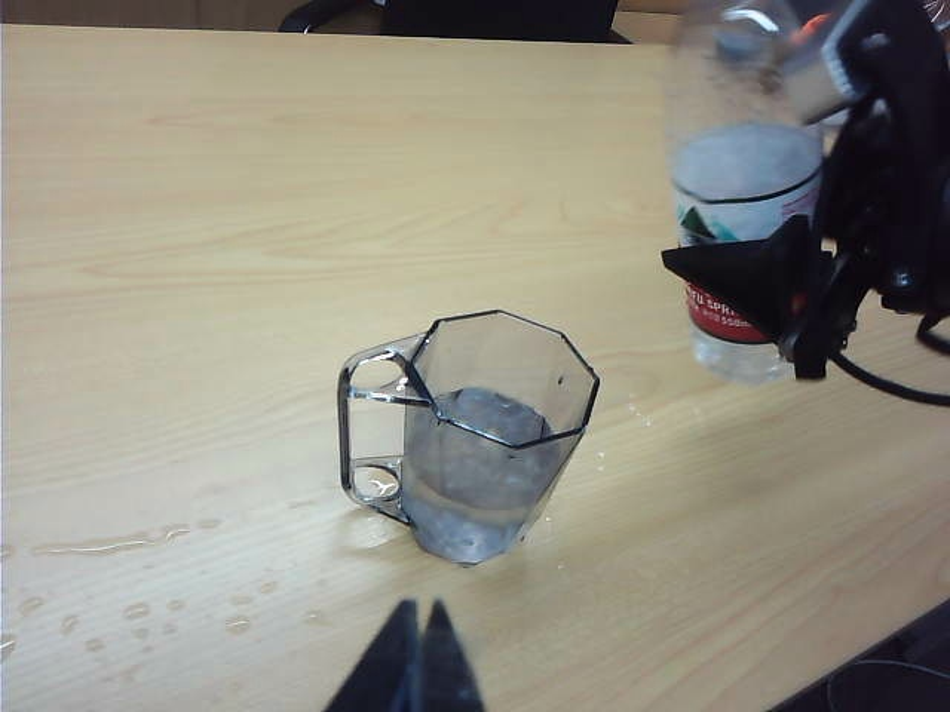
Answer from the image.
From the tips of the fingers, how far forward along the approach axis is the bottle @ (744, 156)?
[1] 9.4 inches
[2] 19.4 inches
1

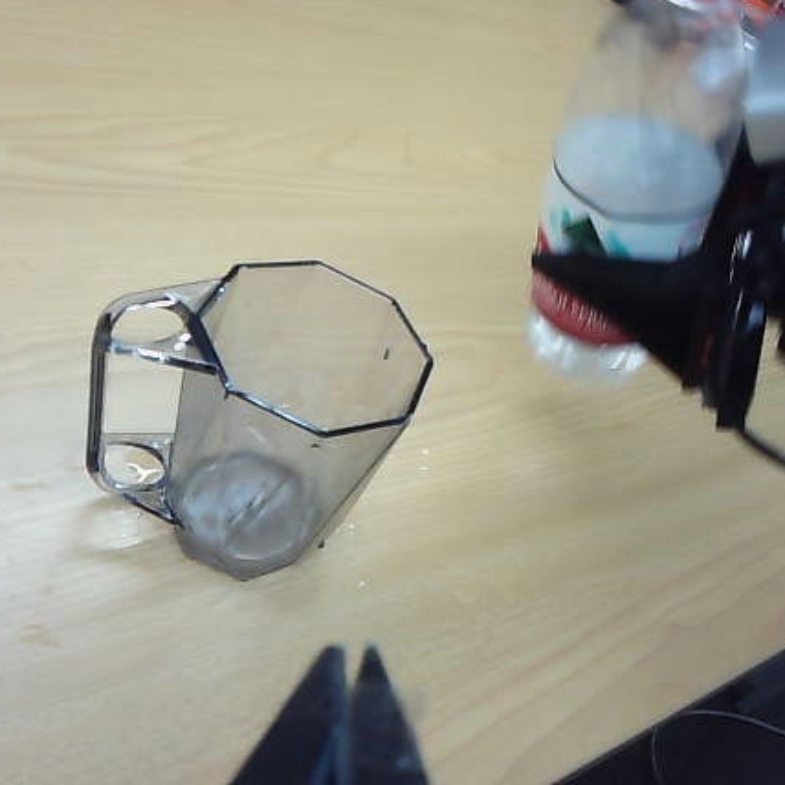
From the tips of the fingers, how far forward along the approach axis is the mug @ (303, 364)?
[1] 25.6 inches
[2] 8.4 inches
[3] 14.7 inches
2

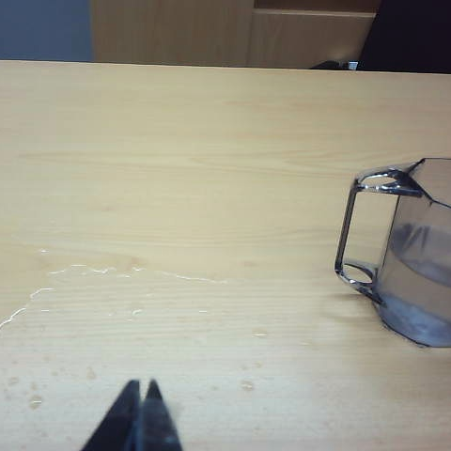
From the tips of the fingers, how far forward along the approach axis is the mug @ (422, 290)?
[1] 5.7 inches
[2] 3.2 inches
1

